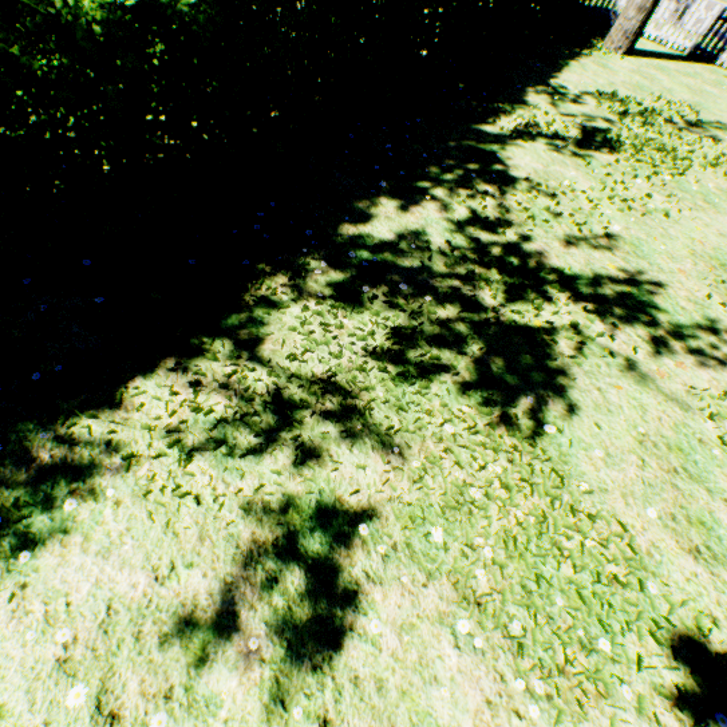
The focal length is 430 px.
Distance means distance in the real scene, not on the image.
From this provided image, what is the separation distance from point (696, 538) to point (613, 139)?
7966mm

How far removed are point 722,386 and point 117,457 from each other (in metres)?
6.22

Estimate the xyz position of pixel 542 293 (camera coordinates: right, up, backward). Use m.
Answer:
(2.18, 0.87, -5.35)

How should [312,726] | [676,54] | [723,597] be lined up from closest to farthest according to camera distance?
[312,726] → [723,597] → [676,54]

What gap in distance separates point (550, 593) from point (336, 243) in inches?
159

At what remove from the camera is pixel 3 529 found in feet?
9.17

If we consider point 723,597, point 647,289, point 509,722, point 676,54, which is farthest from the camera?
point 676,54

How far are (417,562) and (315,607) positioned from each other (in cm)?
80

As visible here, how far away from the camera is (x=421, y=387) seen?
4160mm

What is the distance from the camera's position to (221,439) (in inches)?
134

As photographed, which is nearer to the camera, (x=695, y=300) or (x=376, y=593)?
(x=376, y=593)

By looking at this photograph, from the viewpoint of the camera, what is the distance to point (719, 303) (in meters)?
6.00

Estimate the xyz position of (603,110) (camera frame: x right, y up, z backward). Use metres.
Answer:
(5.28, 5.64, -9.55)

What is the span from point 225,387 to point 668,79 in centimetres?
1493

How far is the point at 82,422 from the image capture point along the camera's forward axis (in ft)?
10.8

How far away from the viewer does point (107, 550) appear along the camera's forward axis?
287cm

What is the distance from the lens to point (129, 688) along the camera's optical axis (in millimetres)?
2516

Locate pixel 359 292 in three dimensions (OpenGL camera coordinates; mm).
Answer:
(-59, 803, -4752)

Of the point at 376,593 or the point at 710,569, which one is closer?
the point at 376,593

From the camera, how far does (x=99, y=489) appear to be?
3.06 m

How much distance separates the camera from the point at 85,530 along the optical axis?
2.90m

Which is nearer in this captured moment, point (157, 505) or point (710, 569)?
point (157, 505)

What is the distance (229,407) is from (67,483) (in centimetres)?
126
